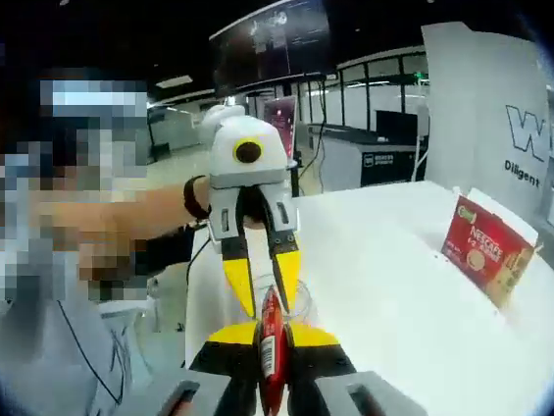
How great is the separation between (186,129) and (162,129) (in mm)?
675

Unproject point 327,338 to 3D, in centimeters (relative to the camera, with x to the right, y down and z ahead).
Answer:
(2.4, 6.0, 8.1)

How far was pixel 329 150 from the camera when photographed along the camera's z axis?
268.6 cm

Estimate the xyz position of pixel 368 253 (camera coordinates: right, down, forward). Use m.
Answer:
(0.220, 0.106, 0.456)

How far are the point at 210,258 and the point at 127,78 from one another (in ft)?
14.78

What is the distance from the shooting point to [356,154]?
215.4cm

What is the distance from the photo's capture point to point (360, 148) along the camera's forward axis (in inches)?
80.72

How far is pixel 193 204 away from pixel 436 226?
69.6 centimetres

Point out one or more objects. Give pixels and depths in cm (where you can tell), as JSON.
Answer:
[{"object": "red coffee box", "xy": [484, 250]}, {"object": "white table", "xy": [398, 294], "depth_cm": 33.1}, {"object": "clear cup", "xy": [303, 306]}]

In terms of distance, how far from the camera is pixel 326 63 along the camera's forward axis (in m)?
0.50

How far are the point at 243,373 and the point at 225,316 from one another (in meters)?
0.31

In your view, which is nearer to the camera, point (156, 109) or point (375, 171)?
point (375, 171)

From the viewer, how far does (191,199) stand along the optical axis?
0.963 ft

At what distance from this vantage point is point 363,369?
214mm

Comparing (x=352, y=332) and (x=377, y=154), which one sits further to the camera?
(x=377, y=154)

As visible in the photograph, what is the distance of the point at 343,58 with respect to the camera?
3618mm

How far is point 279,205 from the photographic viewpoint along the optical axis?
0.671 feet

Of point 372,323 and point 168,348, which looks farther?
point 168,348
